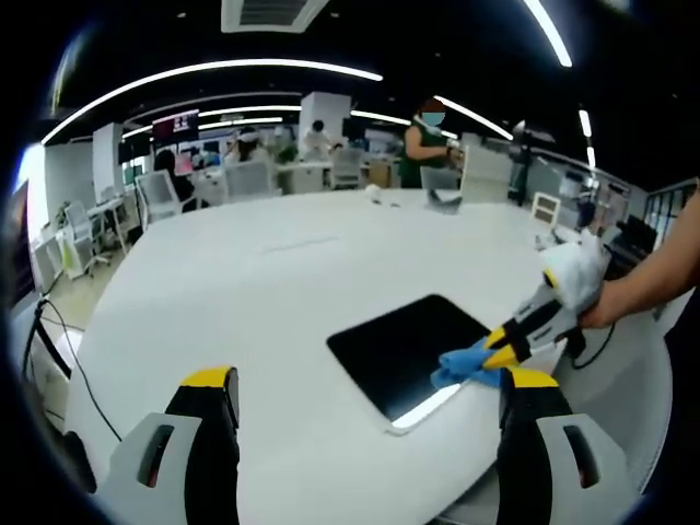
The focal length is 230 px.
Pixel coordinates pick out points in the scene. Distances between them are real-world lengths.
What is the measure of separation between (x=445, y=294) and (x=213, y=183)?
99.98 inches

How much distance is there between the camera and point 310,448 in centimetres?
17.0

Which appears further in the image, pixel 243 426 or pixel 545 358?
pixel 545 358

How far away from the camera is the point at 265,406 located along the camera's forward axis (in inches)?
8.07

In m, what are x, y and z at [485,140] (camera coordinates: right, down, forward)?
(3.235, -3.354, 4.830)

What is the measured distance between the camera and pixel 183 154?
183.9 cm

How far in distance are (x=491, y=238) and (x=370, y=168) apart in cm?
347.0

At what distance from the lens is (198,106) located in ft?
10.900

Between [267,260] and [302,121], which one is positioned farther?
[302,121]

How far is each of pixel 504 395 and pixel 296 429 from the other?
19.9cm

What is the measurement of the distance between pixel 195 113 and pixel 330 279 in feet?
8.961

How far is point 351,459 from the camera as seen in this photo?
0.538 ft

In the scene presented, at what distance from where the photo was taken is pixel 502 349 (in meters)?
0.234

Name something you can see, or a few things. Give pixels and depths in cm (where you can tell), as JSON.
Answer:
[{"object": "white table", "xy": [252, 284], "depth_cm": 40.3}, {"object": "dark rectangular mirror", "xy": [410, 352]}, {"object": "blue cloth", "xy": [465, 368], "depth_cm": 23.8}]

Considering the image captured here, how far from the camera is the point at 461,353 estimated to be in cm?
24.7

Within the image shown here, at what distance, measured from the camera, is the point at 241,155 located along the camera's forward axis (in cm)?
160.5

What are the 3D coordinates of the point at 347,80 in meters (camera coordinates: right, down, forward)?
(-0.339, -4.213, 3.962)

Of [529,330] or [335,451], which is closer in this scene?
[335,451]
